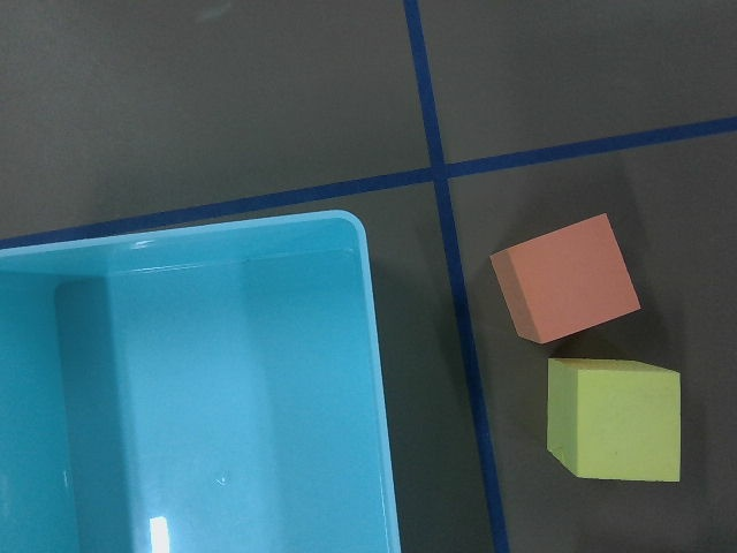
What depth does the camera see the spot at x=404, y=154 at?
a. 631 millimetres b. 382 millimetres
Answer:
b. 382 millimetres
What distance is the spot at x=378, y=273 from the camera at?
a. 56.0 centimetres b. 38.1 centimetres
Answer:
b. 38.1 centimetres
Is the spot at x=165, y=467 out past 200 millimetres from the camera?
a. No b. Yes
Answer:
b. Yes
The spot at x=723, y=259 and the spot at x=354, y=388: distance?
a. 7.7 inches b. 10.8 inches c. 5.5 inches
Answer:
b. 10.8 inches
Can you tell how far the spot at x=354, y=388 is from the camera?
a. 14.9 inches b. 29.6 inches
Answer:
a. 14.9 inches
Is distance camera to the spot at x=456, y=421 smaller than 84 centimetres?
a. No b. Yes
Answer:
b. Yes
